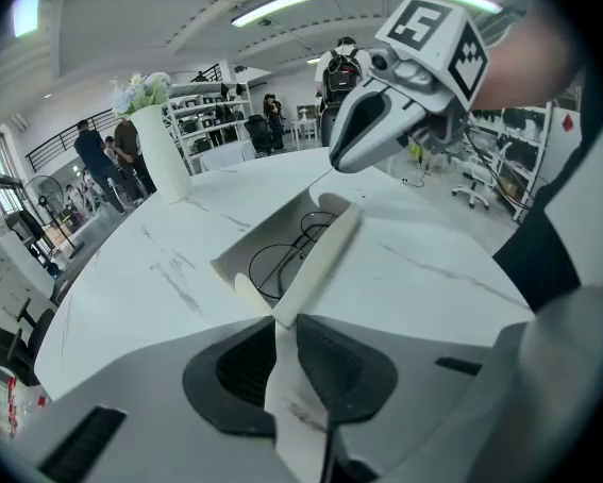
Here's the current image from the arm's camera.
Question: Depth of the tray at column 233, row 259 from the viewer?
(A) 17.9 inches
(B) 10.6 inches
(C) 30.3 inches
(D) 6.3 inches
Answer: (D) 6.3 inches

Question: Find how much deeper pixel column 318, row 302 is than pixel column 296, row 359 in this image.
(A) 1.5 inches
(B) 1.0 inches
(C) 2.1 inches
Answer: (B) 1.0 inches

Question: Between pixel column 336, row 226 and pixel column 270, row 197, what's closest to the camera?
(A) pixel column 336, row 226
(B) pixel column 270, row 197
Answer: (A) pixel column 336, row 226

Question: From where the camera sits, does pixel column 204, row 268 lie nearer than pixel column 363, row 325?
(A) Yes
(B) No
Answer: (B) No

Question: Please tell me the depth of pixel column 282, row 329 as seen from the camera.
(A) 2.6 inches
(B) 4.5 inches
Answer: (B) 4.5 inches

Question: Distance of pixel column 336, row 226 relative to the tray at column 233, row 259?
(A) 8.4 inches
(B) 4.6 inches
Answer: (B) 4.6 inches

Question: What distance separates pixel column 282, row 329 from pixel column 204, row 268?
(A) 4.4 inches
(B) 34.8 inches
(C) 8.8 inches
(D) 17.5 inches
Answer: (A) 4.4 inches

